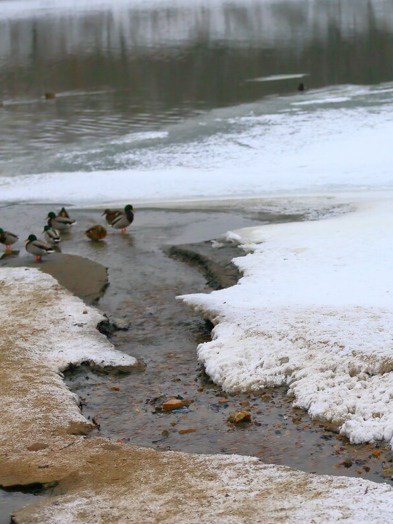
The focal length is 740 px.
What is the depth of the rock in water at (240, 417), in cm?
619.9
